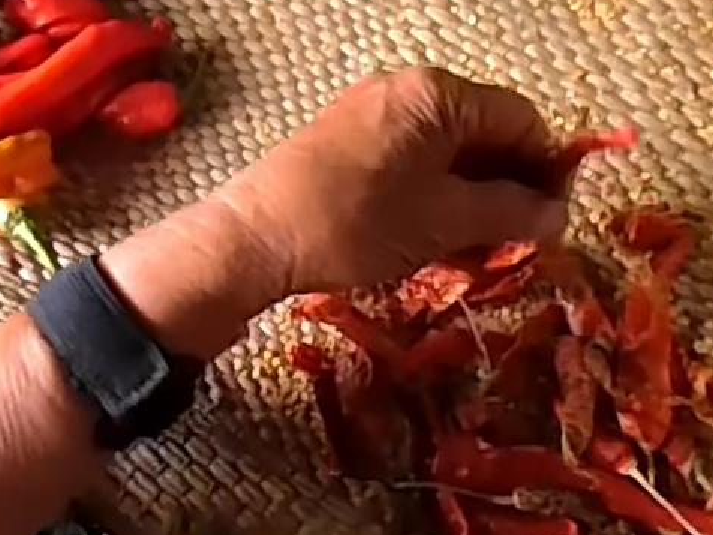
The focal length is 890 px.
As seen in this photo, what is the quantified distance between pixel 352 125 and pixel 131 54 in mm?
176

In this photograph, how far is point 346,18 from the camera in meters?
0.434

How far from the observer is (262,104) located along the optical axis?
42.2 cm

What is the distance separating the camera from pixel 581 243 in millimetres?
392

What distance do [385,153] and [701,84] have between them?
8.89 inches

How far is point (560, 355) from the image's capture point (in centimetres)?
36.1

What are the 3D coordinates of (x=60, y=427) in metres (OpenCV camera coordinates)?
(-0.083, 0.044, 0.251)

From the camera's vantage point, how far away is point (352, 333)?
1.178ft

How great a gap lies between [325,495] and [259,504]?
0.026 meters

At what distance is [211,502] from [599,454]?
14.6 cm

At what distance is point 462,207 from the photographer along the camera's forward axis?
28.7cm

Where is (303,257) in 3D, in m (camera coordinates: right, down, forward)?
(-0.016, -0.004, 0.258)

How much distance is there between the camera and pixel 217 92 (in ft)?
1.400

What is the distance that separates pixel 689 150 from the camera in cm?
41.0

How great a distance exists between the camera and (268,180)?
26.0 cm

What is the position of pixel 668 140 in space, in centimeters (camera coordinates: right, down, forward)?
(14.4, -6.0, 41.1)
